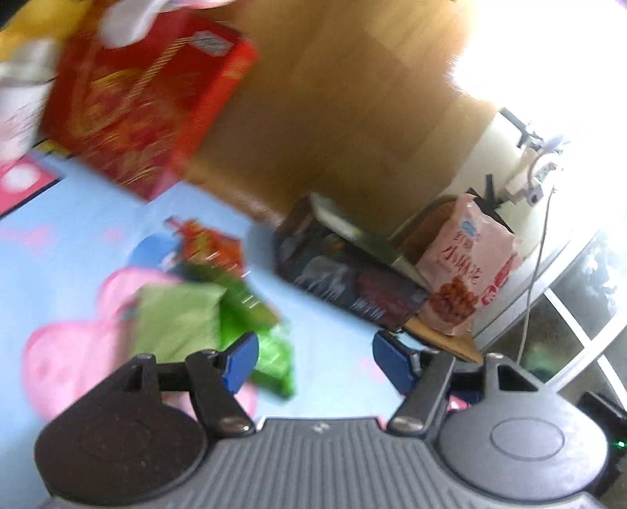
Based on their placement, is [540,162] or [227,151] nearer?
[227,151]

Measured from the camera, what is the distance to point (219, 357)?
0.321 feet

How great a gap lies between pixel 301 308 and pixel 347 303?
7.9cm

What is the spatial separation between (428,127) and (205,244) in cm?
37.0

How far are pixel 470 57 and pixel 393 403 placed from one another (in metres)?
0.53

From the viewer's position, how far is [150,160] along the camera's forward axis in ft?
0.85

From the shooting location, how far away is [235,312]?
0.736 feet

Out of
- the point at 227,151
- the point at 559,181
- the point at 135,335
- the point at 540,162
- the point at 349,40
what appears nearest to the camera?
the point at 135,335

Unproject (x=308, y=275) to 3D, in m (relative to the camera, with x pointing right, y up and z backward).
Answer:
(-0.015, -0.007, -0.350)

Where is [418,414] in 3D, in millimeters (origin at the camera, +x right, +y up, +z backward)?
(24, -36, -64)

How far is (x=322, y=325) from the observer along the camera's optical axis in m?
0.33

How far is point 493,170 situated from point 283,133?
0.42m

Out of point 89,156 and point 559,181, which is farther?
point 559,181

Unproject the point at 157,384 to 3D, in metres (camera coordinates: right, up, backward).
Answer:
(-0.049, -0.034, -0.073)

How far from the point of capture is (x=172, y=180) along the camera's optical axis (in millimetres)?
320

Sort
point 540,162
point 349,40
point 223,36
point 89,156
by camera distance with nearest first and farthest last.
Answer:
point 223,36, point 89,156, point 349,40, point 540,162

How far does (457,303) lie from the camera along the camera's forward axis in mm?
516

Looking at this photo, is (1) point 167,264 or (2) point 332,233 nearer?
(1) point 167,264

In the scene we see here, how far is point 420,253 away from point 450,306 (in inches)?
4.69

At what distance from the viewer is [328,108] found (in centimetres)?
37.5

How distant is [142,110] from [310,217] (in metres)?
0.23

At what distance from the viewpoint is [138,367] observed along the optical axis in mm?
78

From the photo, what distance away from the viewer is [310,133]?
39.7cm
